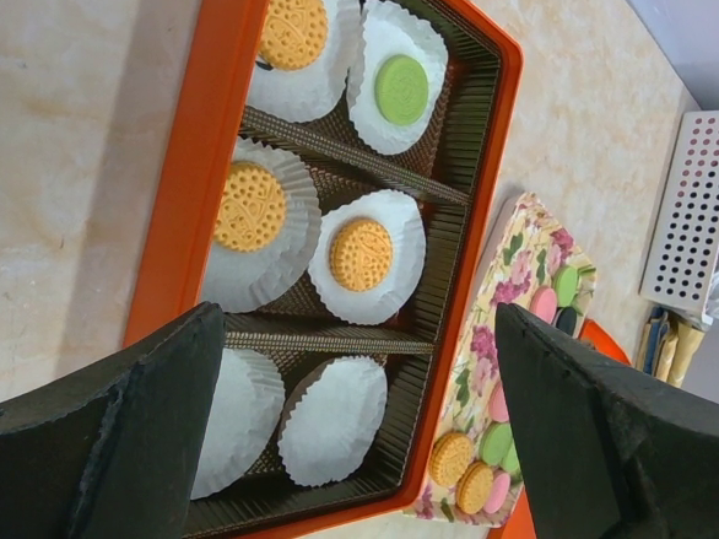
**Teleop check — nudging the hand 0.06 metres forward, would it still be short of the orange cookie near (454,447)? Yes or no?**
yes

**How far do I need to slide sideways to line up with the orange cookie near (454,447)? Use meters.**
right: 0.08

**How far into the scene is the green cookie near (400,85), counting from the camera? Use meters. Leave out the unit.**
0.35

